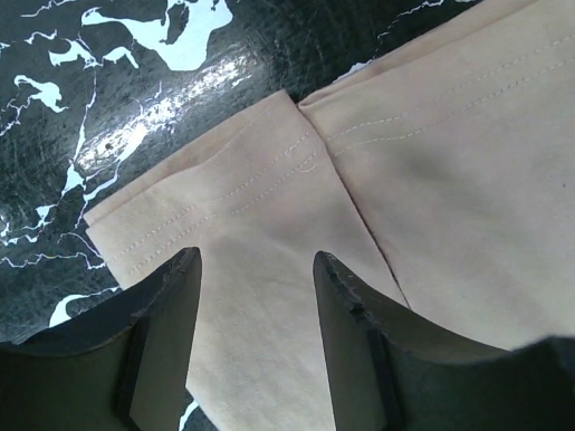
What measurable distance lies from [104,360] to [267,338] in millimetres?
115

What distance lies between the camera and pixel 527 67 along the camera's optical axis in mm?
141

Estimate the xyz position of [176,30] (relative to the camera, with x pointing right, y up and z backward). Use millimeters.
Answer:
(-40, 66, -153)

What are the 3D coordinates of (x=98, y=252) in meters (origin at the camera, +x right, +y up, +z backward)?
(-0.078, -0.016, -0.176)

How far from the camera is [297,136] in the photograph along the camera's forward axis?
155 millimetres

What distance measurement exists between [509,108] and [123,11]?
13.8 centimetres

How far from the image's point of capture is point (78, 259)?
0.18 metres

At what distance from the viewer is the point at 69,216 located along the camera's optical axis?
17.3 cm

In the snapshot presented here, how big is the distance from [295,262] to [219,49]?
0.08 metres

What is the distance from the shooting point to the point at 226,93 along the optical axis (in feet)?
0.51

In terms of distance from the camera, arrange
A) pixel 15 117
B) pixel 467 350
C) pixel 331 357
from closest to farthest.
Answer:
pixel 467 350 < pixel 331 357 < pixel 15 117

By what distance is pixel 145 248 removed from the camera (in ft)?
0.56

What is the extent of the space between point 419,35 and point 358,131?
0.04 meters

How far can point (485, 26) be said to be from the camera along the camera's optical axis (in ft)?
0.47

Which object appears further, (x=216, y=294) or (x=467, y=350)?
(x=216, y=294)

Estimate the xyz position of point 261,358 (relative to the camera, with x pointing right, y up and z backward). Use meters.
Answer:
(-0.011, -0.058, -0.176)

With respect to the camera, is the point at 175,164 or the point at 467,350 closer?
the point at 467,350

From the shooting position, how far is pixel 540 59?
0.14 metres

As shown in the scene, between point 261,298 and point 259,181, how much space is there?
46mm

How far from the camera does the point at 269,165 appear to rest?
15.8 centimetres

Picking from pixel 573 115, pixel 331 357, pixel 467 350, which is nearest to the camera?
pixel 467 350

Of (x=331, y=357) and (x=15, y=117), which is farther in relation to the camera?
(x=15, y=117)
